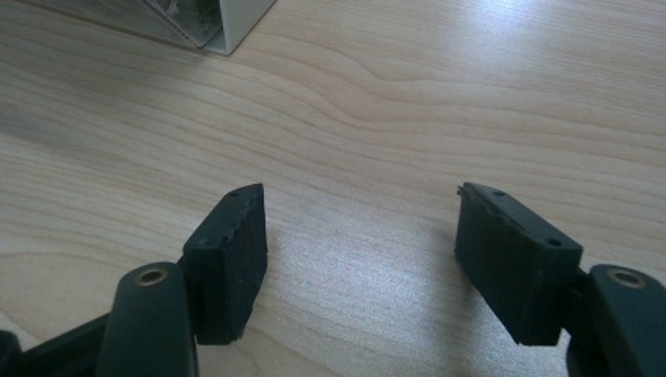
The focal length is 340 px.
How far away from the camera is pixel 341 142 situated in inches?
5.20

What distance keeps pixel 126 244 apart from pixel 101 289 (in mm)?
15

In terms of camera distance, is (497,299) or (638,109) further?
(638,109)

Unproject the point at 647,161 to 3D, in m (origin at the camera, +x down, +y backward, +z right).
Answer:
(-0.010, -0.128, 0.119)

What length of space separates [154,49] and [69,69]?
3.8cm

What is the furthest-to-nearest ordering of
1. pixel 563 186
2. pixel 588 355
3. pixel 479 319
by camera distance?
1. pixel 563 186
2. pixel 479 319
3. pixel 588 355

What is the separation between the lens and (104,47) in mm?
160

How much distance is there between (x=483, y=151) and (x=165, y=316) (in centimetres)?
11.8

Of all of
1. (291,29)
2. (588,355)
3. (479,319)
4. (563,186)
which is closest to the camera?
(588,355)

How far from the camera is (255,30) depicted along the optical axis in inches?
6.51

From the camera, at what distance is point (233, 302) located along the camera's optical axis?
0.220 ft

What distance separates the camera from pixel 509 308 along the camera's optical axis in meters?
0.072

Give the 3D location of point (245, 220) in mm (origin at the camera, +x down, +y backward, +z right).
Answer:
(7, -76, -19)

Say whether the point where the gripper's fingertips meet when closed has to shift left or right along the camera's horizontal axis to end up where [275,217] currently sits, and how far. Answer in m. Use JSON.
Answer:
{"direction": "left", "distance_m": 0.028}

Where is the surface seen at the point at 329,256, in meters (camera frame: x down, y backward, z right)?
(0.022, -0.110, -0.001)

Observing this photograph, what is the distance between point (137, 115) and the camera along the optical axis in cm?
13.9

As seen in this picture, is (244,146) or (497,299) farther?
(244,146)

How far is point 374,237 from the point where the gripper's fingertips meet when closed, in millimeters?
11

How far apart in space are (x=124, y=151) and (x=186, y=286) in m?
0.091

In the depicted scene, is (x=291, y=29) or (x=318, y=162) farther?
(x=291, y=29)

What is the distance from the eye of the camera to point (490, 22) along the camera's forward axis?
16.8cm

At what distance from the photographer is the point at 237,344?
97 mm

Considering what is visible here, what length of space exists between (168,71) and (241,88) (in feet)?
0.117

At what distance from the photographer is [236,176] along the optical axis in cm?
12.4

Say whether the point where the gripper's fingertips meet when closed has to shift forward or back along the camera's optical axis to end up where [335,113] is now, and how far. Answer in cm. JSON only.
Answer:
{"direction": "forward", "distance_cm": 2.6}

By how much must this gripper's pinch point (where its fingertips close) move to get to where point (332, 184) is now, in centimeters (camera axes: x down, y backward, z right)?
(-0.8, -1.0, -0.9)

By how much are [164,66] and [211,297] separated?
12.8 cm
